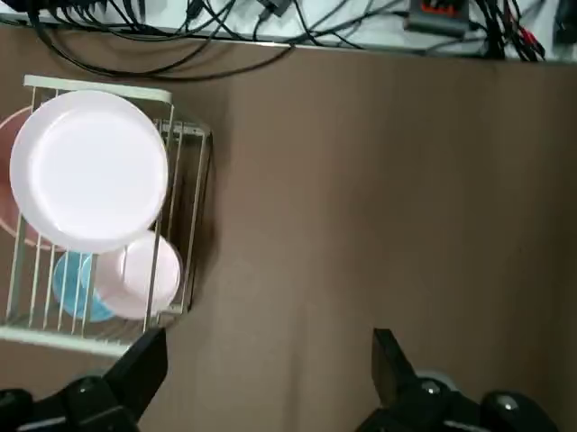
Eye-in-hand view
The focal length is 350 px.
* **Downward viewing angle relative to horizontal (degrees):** 87
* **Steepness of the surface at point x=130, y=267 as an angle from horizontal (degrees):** 9
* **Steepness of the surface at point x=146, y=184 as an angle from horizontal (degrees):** 5
